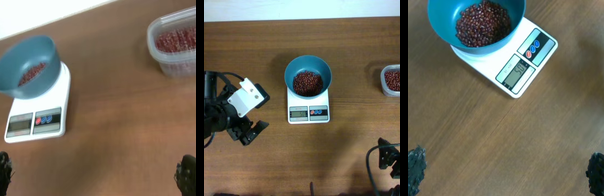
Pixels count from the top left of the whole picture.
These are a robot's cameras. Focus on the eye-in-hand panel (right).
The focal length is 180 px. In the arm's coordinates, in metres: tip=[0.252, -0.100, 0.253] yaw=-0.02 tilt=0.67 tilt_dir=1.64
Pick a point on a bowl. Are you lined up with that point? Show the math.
Bowl: pixel (475, 24)
Going straight down, the gripper lands at: (517, 142)
Gap right in the image: about -0.084 m
Gap up in the image: about 0.228 m
Image right, in the arm's axes = (cos(yaw), sin(yaw)) = (cos(-0.02), sin(-0.02)) = (1.000, -0.020)
Image up, in the arm's axes = (-sin(yaw), cos(yaw)) = (0.020, 1.000)
Move = gap right * image right + gap up * image up = -0.084 * (1.000, -0.020) + 0.228 * (0.020, 1.000) = (-0.079, 0.230) m
Target = tip + move = (0.252, -0.100) + (-0.079, 0.230) = (0.173, 0.130) m
Length of the move = sqrt((-0.079)^2 + 0.230^2) = 0.243 m
Lined up (within 0.02 m)? 0.243 >= 0.02, so no
